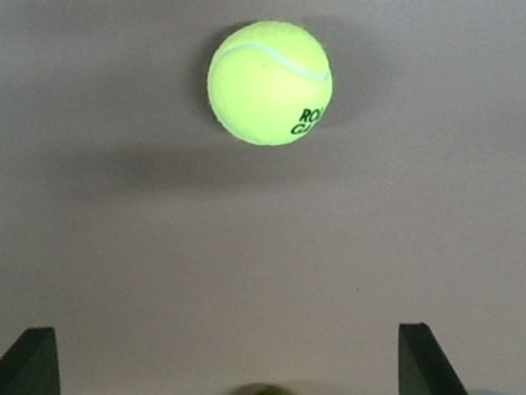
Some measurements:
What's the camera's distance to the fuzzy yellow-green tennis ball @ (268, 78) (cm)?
Roughly 29.7 cm.
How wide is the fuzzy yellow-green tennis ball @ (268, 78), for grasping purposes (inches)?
Around 2.6 in across.
